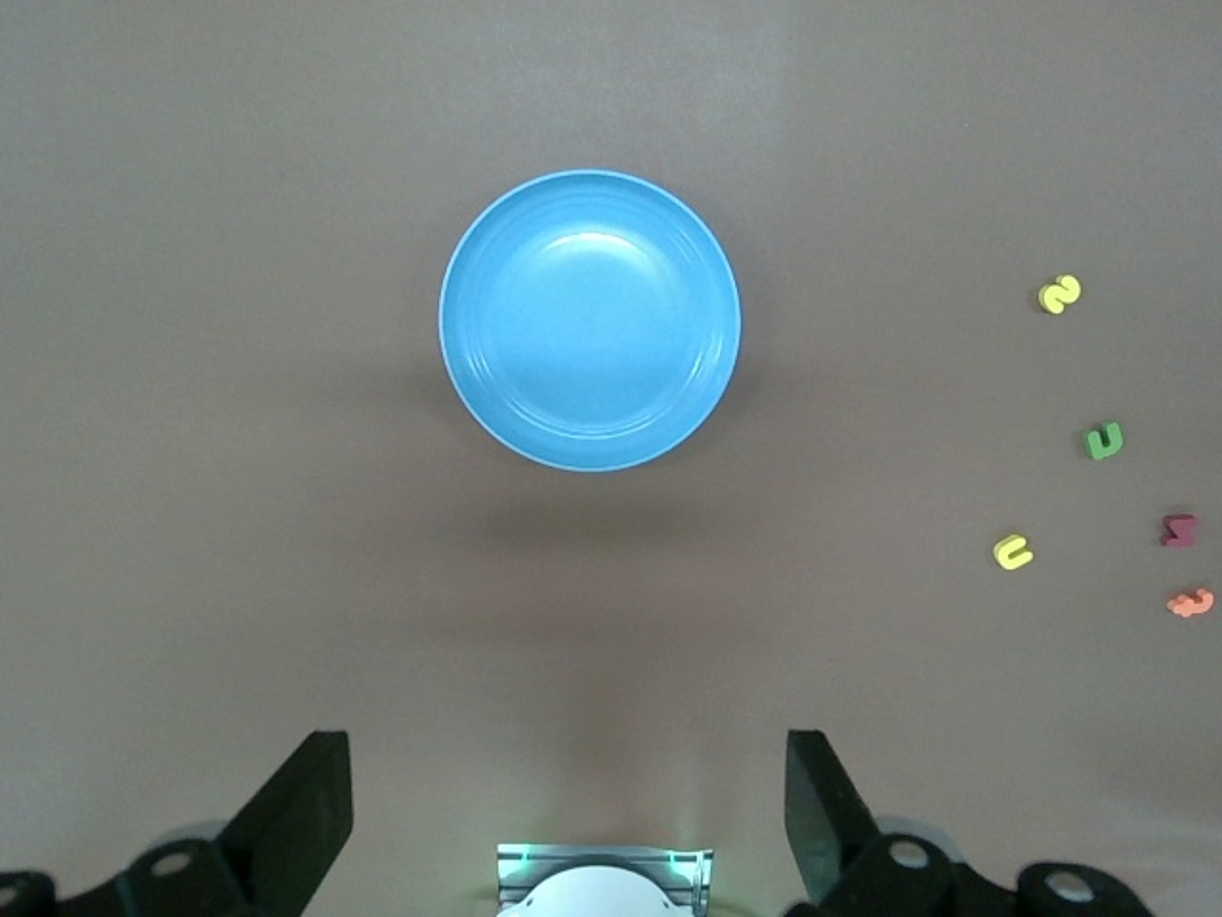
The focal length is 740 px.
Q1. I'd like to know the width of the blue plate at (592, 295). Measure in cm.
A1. 19.7 cm

